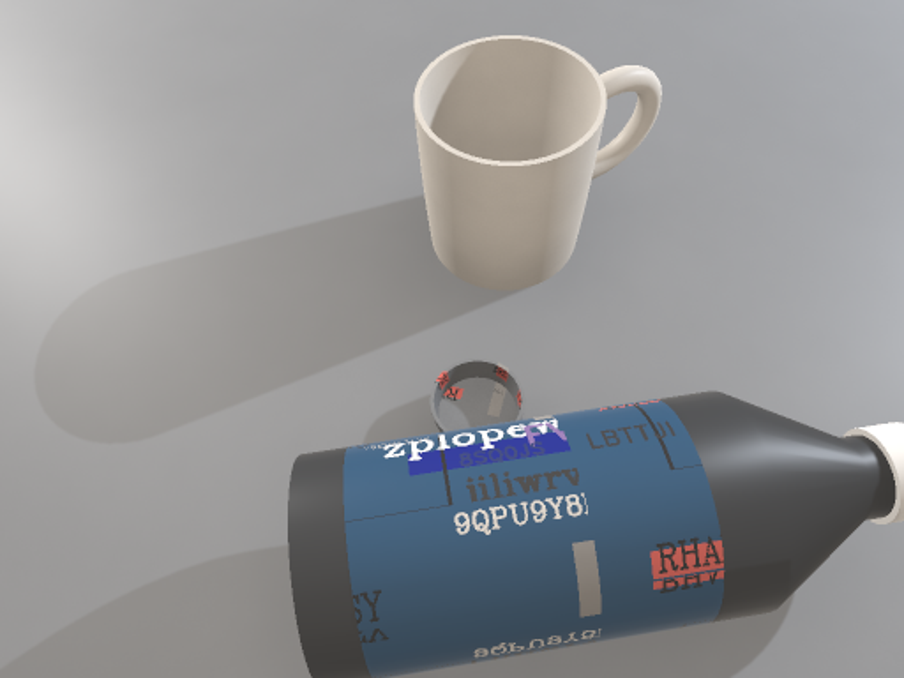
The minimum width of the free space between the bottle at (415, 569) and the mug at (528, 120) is 0.08 m.
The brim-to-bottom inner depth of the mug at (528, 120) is 0.07 m.
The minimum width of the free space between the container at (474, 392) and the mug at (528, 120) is 0.04 m.
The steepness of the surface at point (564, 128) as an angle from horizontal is 89 deg.
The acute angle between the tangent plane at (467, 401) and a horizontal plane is 0 deg.
